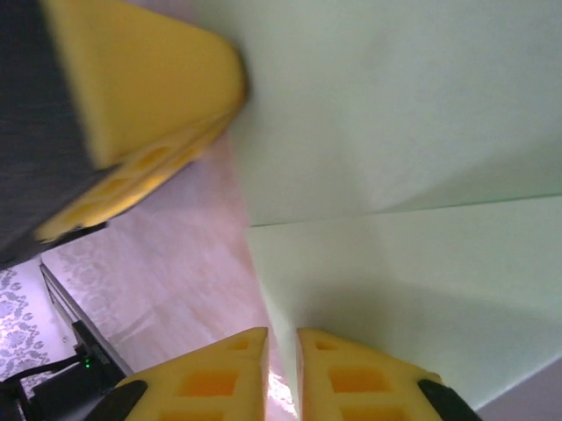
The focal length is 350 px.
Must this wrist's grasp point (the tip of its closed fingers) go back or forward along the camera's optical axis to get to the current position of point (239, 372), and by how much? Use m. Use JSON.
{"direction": "back", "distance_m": 0.026}

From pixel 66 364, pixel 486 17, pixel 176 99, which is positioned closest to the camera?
pixel 486 17

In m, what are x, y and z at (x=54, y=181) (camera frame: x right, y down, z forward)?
(-0.043, -0.006, 0.064)

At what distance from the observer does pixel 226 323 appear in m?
0.139

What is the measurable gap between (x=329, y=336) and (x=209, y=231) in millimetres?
63

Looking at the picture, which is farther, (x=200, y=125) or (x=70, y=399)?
(x=70, y=399)

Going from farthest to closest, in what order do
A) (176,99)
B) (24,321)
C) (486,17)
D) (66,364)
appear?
(24,321), (66,364), (176,99), (486,17)

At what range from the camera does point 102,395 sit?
35.7cm

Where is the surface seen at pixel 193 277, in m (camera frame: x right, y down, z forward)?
(-0.038, 0.027, 0.150)

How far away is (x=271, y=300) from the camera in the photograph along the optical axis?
0.337ft

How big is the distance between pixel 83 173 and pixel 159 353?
0.622ft

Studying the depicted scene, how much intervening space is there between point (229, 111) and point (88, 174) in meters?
0.035

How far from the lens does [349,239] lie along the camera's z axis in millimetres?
76

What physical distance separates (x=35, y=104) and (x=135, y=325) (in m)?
0.217

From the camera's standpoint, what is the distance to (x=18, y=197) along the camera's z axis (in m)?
0.065

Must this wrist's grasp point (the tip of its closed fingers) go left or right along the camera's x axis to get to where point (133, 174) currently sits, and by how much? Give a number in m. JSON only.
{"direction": "left", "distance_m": 0.034}

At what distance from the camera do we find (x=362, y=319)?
0.079 metres

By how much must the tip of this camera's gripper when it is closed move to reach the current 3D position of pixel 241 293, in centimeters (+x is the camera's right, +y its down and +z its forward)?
(-1.5, -0.7, 3.0)

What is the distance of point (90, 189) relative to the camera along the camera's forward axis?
0.067 meters

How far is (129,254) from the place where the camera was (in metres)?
0.207

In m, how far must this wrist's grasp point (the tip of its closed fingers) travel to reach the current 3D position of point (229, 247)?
0.040

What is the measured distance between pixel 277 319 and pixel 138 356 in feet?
0.690

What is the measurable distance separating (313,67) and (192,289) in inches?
4.47

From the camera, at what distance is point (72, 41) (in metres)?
0.060

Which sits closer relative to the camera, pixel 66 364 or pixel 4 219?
pixel 4 219

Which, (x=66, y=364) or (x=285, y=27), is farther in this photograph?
(x=66, y=364)

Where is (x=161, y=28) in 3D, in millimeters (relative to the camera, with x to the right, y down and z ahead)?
(-24, -38, 69)
